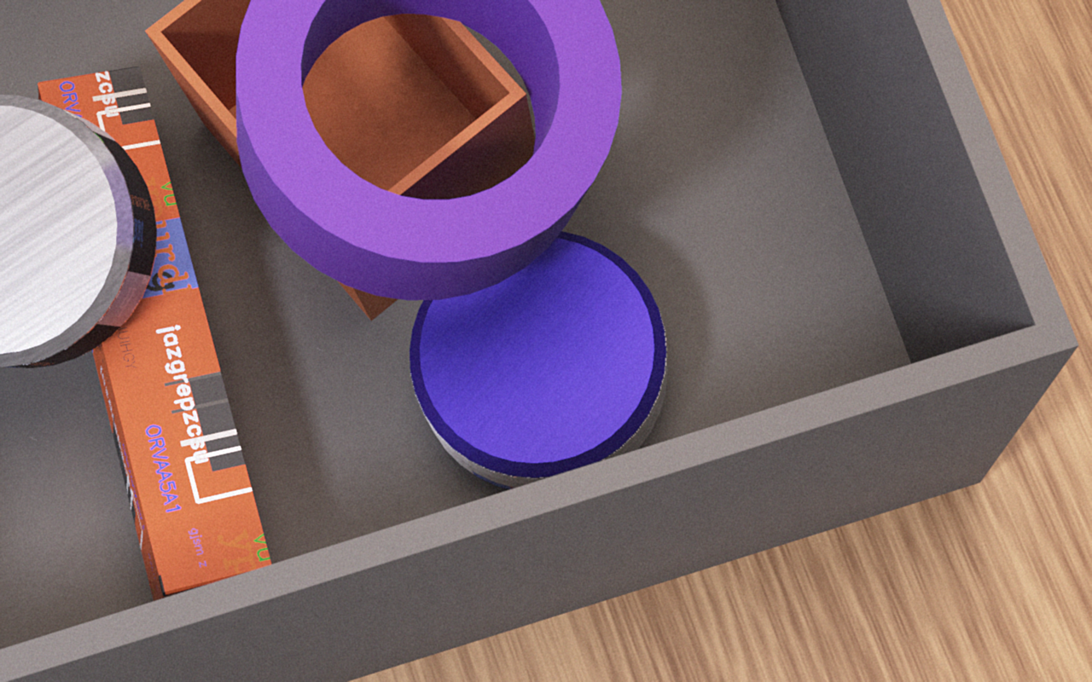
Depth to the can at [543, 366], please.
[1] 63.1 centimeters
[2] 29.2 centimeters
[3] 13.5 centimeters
1
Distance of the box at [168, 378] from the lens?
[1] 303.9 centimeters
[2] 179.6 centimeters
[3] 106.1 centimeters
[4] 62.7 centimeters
4
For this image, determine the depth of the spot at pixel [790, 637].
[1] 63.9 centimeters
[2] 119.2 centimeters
1
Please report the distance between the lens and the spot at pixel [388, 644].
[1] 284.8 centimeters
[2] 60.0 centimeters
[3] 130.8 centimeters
2
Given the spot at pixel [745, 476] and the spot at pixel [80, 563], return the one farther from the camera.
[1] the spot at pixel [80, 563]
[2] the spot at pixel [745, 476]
1
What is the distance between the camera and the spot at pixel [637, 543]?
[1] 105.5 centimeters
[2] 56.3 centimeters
2
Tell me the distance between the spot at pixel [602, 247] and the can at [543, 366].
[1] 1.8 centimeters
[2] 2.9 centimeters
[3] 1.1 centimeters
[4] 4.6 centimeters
4
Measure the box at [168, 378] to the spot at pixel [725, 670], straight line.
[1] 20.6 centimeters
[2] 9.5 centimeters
1
